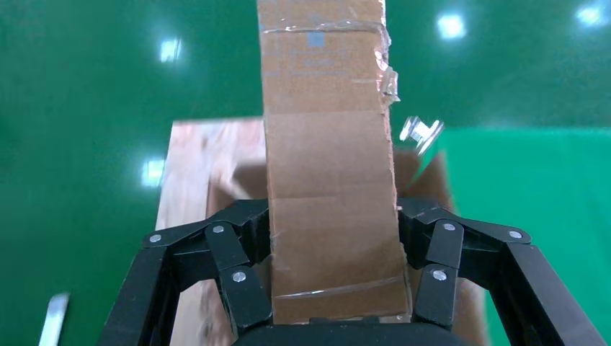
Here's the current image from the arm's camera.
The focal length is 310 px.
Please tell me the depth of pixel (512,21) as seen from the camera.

roughly 62.4 cm

